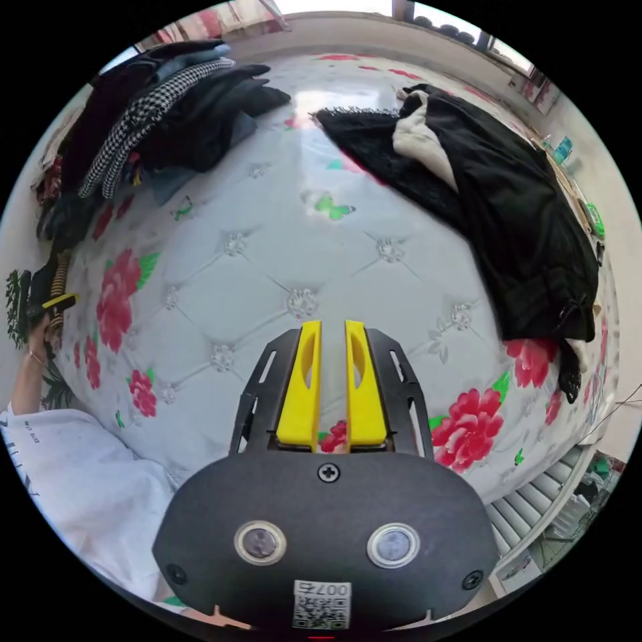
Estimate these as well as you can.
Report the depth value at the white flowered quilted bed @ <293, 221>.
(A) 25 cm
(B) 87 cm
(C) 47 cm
(A)
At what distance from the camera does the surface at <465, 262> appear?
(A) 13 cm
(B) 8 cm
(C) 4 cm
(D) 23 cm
(D)
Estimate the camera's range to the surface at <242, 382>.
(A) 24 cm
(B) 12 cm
(A)
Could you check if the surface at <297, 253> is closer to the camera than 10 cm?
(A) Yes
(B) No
(B)
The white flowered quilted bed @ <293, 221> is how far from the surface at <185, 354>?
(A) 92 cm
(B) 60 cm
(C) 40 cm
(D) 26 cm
(D)
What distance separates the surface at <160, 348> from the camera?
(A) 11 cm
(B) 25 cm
(B)
